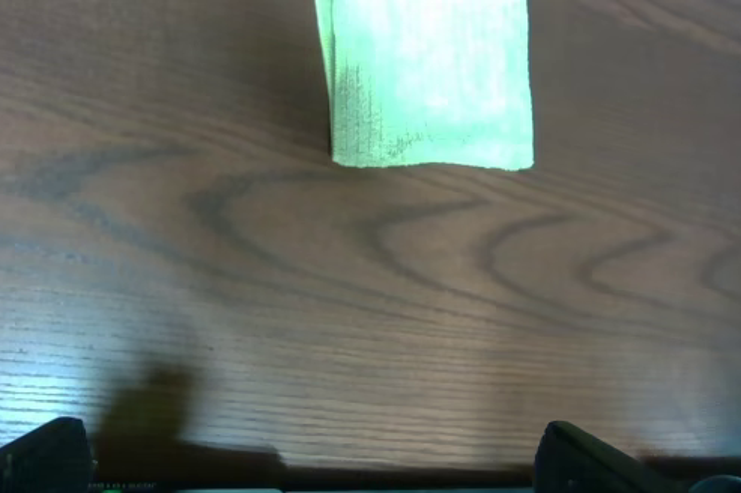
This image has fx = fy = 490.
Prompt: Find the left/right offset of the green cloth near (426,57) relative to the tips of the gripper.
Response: Should be 8.3 cm to the right.

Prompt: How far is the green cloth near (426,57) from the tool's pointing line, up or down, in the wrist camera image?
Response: 5.7 cm up in the tool frame.

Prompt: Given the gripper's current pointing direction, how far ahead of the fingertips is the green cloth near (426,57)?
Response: 30.1 cm more.

